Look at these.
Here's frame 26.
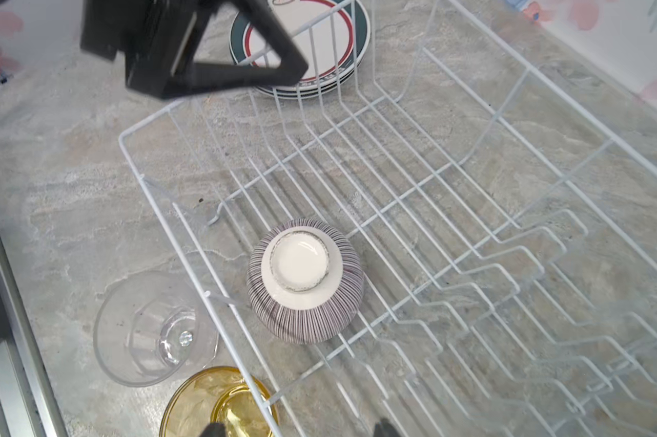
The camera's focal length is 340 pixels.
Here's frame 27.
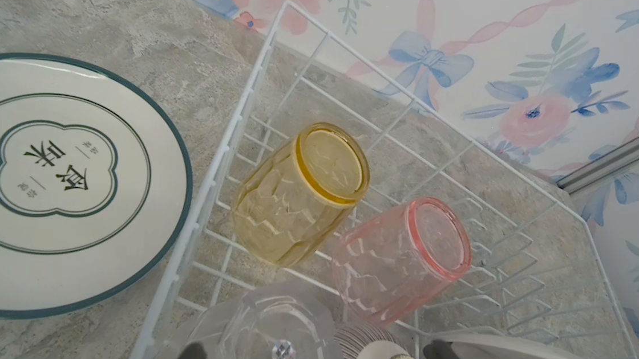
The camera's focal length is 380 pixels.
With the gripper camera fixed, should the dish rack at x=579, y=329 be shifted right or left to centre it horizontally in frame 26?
left
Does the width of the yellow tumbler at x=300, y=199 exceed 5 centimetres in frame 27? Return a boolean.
true
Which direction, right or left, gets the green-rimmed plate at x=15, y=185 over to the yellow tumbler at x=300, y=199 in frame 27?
right
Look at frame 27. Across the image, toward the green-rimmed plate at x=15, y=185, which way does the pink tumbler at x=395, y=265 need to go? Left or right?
left
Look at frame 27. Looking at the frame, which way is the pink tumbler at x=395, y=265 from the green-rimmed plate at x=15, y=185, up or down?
down
